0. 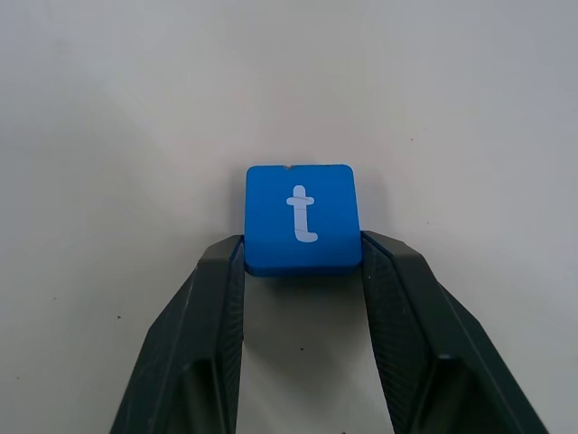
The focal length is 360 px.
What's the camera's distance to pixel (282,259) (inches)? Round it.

4 inches

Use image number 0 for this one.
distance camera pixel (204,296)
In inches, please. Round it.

3 inches

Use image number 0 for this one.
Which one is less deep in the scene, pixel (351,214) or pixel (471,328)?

Pixel (471,328)

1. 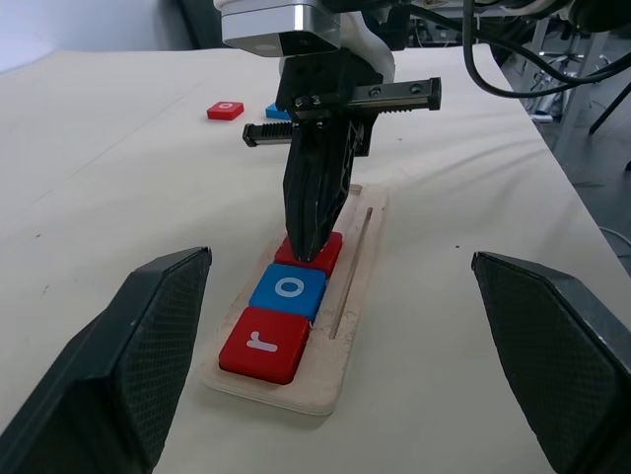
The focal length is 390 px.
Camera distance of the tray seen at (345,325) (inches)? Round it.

6 inches

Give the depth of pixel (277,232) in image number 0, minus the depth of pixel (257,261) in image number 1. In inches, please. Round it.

-4 inches

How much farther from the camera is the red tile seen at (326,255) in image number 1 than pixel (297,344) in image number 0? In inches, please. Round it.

3 inches

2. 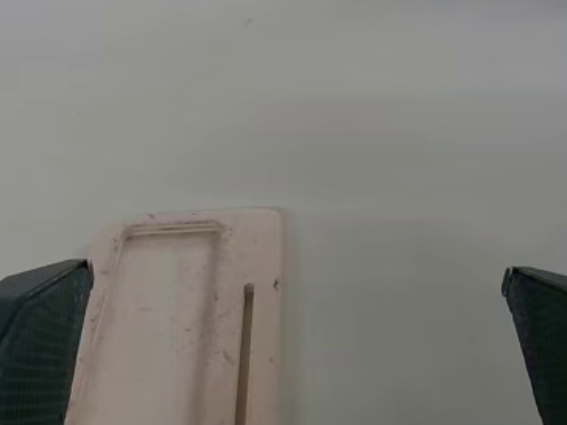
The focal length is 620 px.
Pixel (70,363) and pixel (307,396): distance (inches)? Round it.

3 inches

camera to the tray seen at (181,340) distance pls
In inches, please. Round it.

6 inches

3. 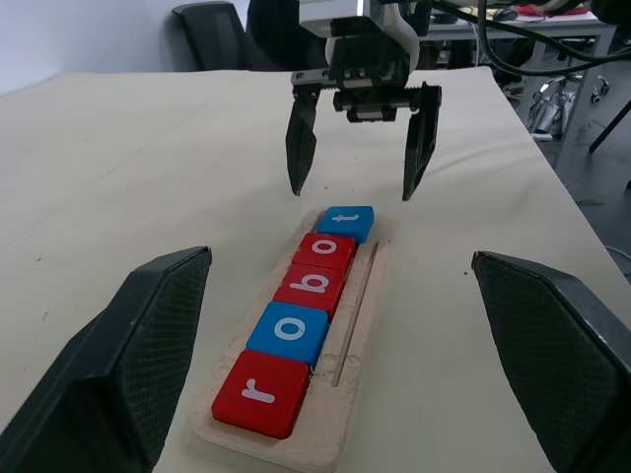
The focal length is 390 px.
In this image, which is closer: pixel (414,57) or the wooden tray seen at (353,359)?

The wooden tray seen at (353,359)

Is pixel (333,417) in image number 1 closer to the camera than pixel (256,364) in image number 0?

Nope

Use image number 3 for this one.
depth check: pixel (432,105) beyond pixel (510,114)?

Nope

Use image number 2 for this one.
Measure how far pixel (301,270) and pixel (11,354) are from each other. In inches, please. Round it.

5 inches

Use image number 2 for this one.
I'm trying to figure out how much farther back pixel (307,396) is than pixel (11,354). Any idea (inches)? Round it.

3 inches

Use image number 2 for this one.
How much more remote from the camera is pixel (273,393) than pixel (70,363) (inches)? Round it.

2 inches

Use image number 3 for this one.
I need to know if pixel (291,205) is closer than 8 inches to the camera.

Nope

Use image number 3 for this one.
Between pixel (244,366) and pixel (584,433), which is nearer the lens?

Pixel (584,433)

